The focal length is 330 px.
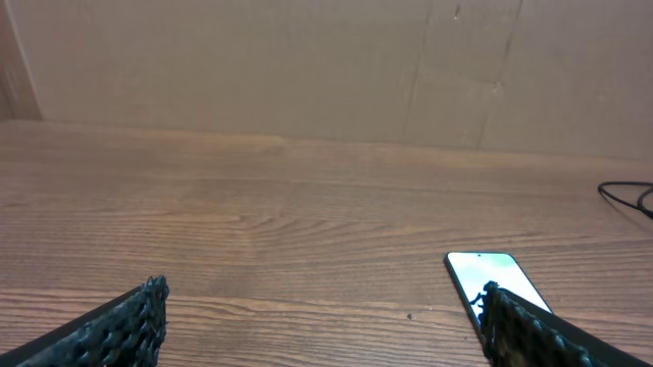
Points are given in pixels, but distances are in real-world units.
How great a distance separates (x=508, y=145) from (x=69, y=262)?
0.69 meters

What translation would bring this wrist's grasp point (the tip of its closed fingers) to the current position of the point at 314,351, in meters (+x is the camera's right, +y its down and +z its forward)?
(-0.009, 0.097, 0.163)

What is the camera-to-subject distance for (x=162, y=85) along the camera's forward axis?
0.57m

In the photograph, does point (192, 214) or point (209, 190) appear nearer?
point (192, 214)

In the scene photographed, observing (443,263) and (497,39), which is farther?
(497,39)

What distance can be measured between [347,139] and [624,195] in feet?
1.49

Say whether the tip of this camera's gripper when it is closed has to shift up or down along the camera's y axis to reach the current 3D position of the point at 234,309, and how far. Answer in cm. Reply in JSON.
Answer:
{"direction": "down", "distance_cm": 7.4}

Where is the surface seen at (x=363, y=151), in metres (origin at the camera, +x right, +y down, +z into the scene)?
(0.064, -0.058, 0.585)

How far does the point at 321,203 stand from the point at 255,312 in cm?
18.2

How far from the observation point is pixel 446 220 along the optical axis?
42.3cm

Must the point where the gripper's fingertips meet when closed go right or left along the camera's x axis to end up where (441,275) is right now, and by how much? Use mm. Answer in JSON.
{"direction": "right", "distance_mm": 117}

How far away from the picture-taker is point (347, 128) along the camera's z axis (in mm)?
618

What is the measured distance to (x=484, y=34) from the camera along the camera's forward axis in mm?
540

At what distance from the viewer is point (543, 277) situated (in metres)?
0.35

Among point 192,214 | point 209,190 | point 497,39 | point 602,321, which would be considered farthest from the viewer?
point 497,39

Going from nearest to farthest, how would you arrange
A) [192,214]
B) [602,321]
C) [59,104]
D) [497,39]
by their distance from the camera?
[602,321] < [192,214] < [497,39] < [59,104]

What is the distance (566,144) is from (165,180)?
0.71m

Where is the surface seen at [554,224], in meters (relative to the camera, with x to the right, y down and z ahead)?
(0.297, 0.053, 0.431)

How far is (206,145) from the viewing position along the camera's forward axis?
0.56 meters

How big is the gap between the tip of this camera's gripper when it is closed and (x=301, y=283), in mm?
230

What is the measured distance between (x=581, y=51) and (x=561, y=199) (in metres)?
0.27

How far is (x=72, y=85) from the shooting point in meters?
0.57

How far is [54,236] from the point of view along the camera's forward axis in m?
0.35

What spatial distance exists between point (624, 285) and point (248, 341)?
0.38m

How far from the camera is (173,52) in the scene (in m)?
0.55

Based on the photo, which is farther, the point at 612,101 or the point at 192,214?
the point at 612,101

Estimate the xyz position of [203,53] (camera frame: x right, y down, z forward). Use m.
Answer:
(-0.206, -0.218, 0.549)
